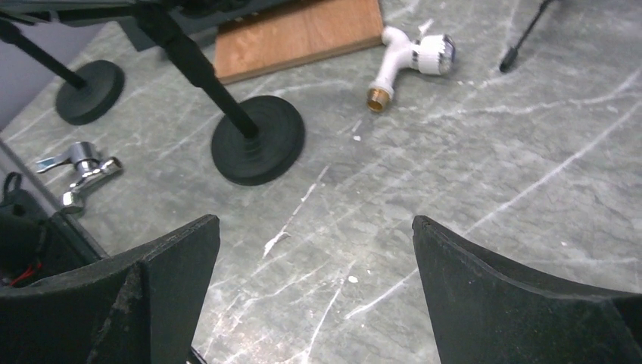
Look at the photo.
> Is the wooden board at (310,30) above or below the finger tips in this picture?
In the picture, the wooden board at (310,30) is above the finger tips.
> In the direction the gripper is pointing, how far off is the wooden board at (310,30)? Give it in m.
Estimated 0.324 metres.
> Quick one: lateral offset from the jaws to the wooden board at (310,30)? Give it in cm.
Roughly 1.6 centimetres to the left.
